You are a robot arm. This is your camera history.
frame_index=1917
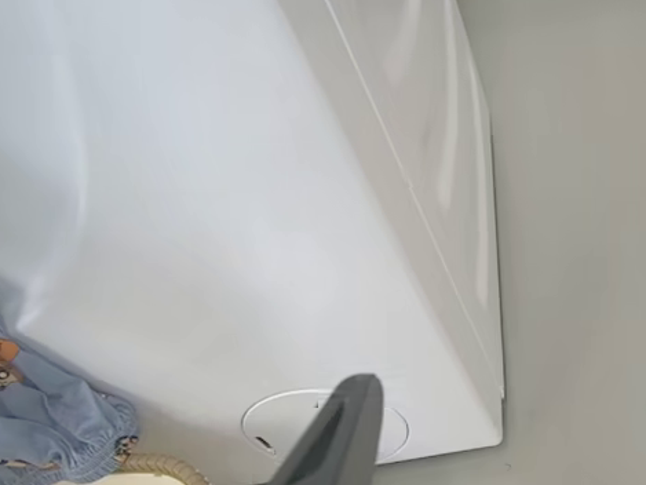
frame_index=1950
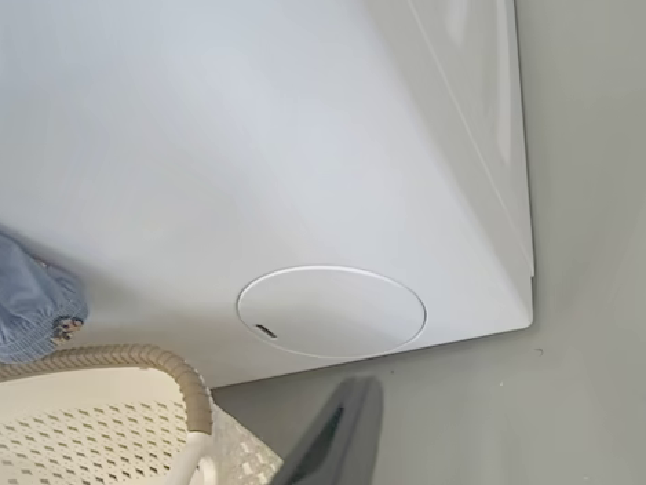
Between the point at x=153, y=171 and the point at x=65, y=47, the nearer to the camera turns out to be the point at x=65, y=47.
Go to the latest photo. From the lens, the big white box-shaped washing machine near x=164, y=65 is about 263mm away.
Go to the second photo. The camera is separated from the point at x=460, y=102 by 319mm.
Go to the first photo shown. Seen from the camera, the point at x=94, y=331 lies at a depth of 394mm.
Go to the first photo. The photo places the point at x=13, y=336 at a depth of 400mm.
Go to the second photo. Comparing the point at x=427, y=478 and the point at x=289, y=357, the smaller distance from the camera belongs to the point at x=427, y=478.
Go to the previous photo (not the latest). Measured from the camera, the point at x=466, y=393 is 409mm away.
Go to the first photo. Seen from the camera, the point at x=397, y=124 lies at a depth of 345mm.
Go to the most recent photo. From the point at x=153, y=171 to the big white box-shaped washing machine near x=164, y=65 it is 61mm.
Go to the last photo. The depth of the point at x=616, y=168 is 434mm.
